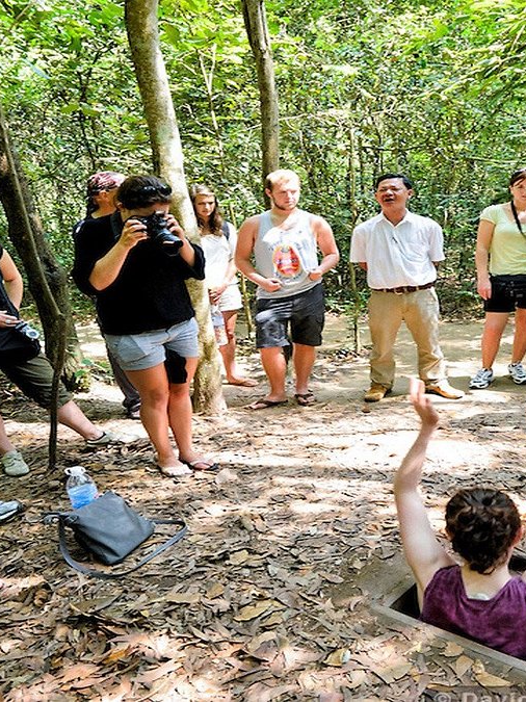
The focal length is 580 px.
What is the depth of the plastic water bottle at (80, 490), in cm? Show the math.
Endpoints: (74, 466), (86, 505)
Physical size ≈ 21.0 cm
Size in the image = √((86 − 74)² + (505 − 466)²) = 41 px
Distance from the camera = focal length × physical size ÷ size in the image = 580 × 21.0 ÷ 41 = 297.1 cm
